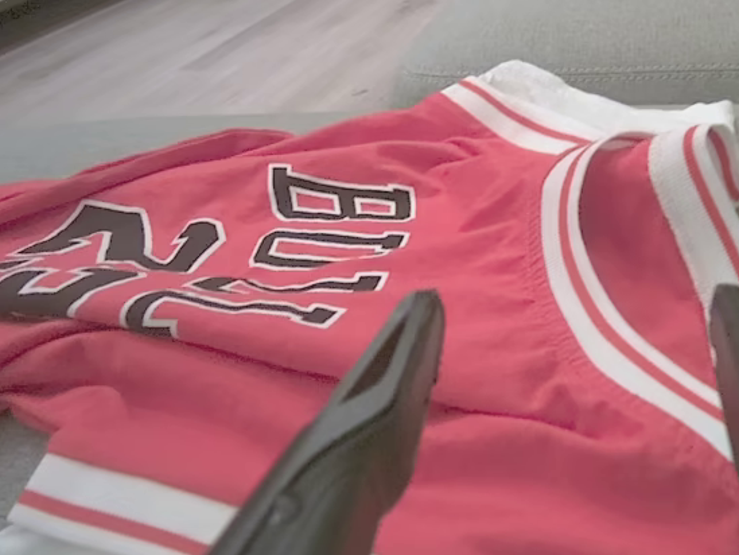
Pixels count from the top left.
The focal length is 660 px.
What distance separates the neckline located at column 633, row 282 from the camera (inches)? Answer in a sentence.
In camera coordinates, the neckline located at column 633, row 282 has a depth of 7.5 inches.

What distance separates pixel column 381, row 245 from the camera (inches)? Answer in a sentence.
In camera coordinates, pixel column 381, row 245 has a depth of 10.0 inches.

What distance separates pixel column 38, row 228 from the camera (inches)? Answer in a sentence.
In camera coordinates, pixel column 38, row 228 has a depth of 12.6 inches.

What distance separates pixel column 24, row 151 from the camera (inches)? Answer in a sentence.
In camera coordinates, pixel column 24, row 151 has a depth of 18.0 inches.

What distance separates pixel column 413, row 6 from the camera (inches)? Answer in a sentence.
In camera coordinates, pixel column 413, row 6 has a depth of 76.4 inches.

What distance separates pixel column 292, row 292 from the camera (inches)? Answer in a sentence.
In camera coordinates, pixel column 292, row 292 has a depth of 9.3 inches.

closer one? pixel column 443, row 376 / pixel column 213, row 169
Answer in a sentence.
Between pixel column 443, row 376 and pixel column 213, row 169, the one more in the foreground is pixel column 443, row 376.

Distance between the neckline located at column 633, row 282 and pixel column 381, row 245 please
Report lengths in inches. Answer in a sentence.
The vector from the neckline located at column 633, row 282 to pixel column 381, row 245 has a length of 3.9 inches.

